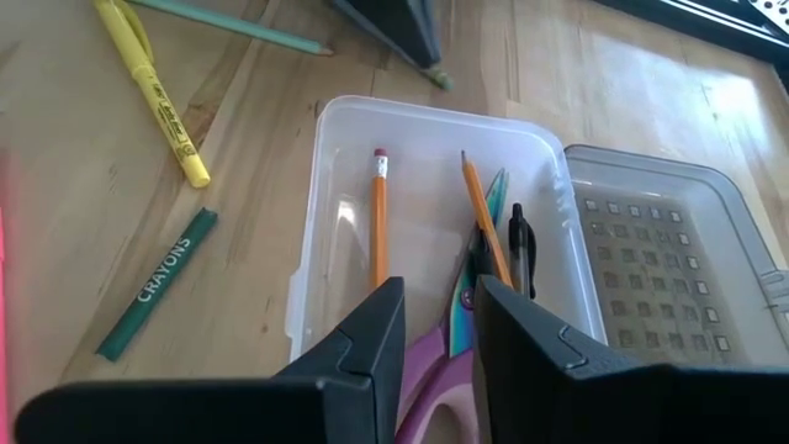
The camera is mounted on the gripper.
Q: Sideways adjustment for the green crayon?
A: Left: 11.4cm
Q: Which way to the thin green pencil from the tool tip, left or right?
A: Left
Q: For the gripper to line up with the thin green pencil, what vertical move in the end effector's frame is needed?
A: Up: 8.2cm
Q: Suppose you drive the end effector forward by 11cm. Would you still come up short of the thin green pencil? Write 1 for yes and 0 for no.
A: 1
